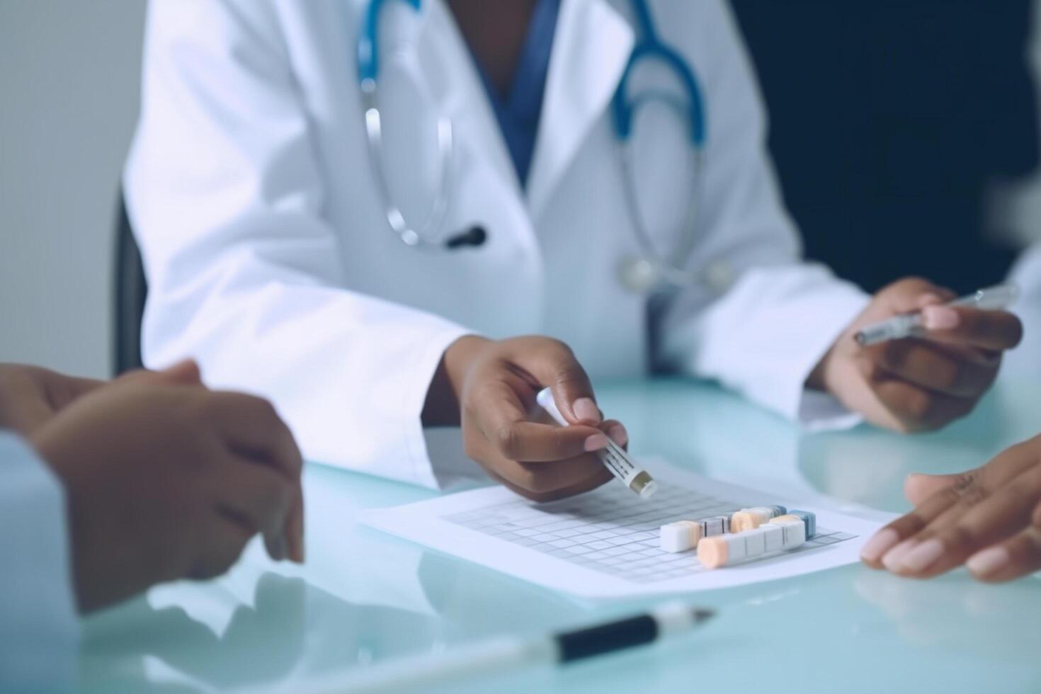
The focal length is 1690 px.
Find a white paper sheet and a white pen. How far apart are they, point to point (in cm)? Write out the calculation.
White paper sheet: at (611, 535), depth ≈ 88.2 cm
White pen: at (914, 319), depth ≈ 110.7 cm
Gap across the image ≈ 24.1 cm
Depth gap = 110.7 - 88.2 = 22.5 cm
Distance = √(gap across the image² + depth gap²) = √(24.1² + 22.5²) = 33.0 cm
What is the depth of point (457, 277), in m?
1.30
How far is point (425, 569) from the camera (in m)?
0.84
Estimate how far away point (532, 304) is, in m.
1.32
